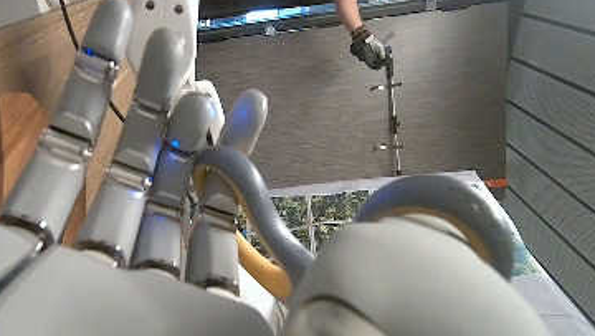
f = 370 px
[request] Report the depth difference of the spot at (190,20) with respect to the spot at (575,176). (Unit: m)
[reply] Approximately -1.58 m
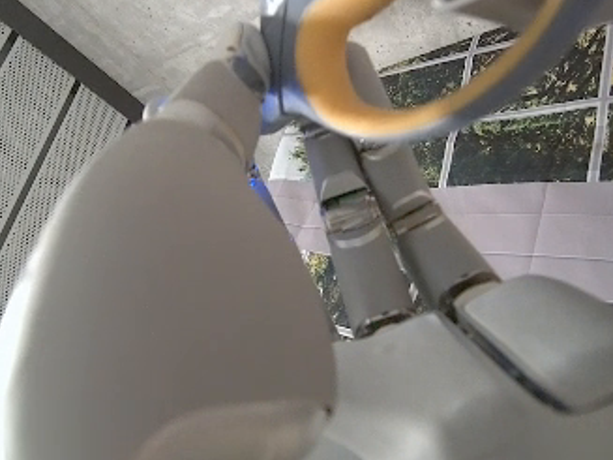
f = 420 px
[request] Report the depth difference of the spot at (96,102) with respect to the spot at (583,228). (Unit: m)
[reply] Approximately 0.71 m
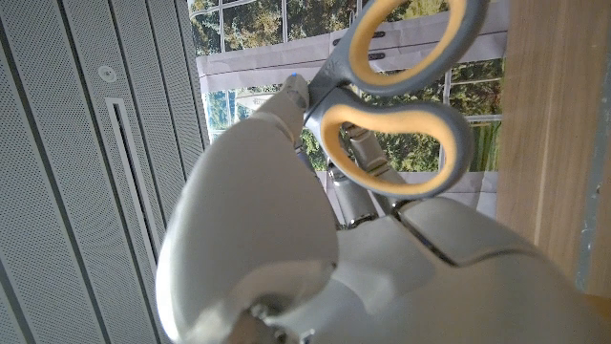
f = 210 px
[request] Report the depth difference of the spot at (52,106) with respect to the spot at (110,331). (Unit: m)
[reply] Approximately -0.16 m
